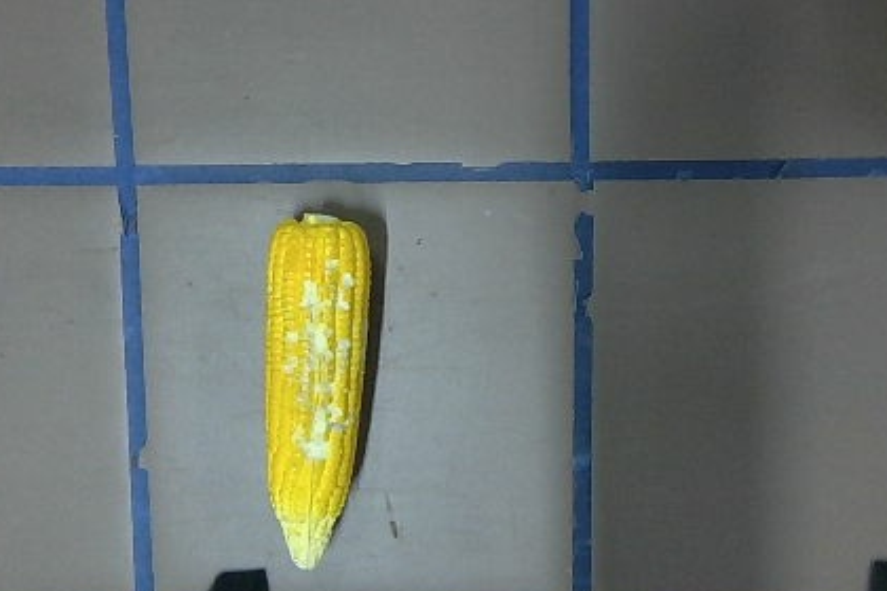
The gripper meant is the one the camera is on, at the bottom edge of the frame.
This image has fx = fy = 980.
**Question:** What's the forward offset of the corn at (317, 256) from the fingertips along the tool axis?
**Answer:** About 0.321 metres

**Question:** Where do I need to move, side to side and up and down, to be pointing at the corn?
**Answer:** Left 0.095 metres, up 0.015 metres

